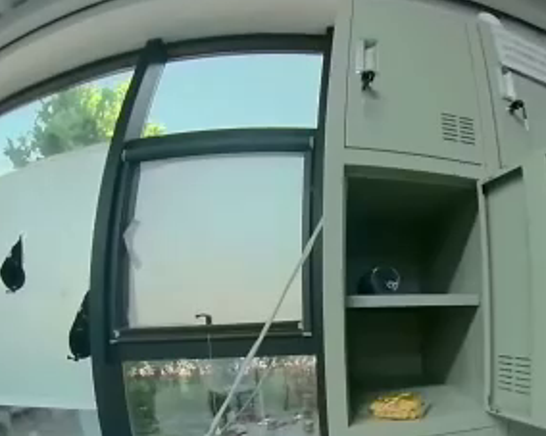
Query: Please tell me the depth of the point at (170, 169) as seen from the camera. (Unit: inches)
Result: Roughly 56.3 in
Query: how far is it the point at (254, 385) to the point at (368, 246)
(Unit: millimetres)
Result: Roughly 848 mm
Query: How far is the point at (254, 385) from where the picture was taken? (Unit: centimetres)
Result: Roughly 120.4 cm
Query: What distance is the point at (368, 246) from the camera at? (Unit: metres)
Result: Roughly 0.817 m
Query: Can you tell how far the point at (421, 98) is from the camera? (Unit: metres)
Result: Roughly 0.509 m
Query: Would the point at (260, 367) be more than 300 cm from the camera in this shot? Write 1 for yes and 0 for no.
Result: 0
